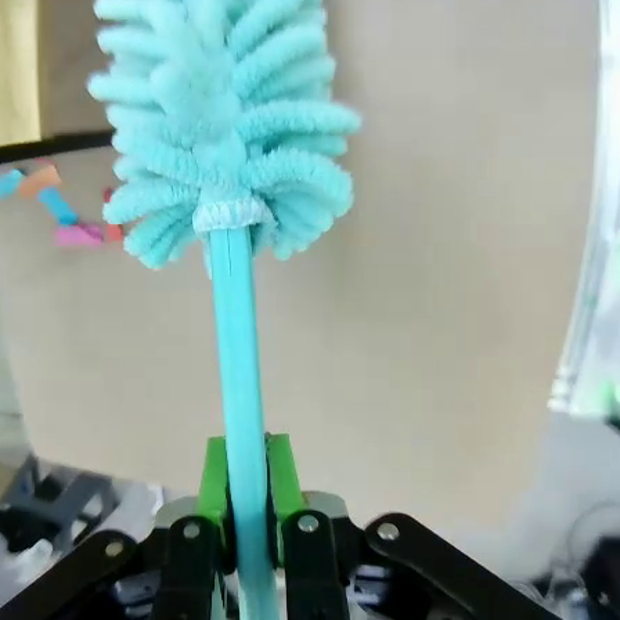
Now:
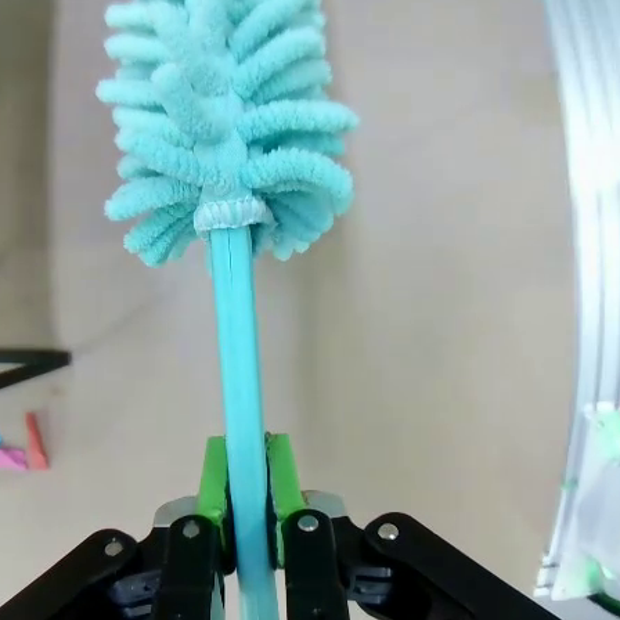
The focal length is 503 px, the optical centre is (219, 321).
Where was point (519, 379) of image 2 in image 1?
[547, 171]
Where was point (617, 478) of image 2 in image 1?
out of view
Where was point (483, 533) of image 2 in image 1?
[513, 309]
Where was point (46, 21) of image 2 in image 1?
out of view
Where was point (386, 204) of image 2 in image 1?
[434, 8]
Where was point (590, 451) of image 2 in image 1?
[608, 271]
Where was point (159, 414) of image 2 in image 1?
hidden
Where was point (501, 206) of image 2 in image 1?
[533, 23]
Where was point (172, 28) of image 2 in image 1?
moved
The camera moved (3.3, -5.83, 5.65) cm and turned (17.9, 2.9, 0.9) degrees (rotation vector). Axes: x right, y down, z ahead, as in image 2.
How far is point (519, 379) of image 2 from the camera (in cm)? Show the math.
Same point in image 1: (547, 171)
Lens distortion: too large to triangulate
Depth ≈ 32.1 cm
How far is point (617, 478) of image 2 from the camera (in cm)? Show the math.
Same point in image 1: out of view, so can't triangulate
Depth ≈ 39.7 cm
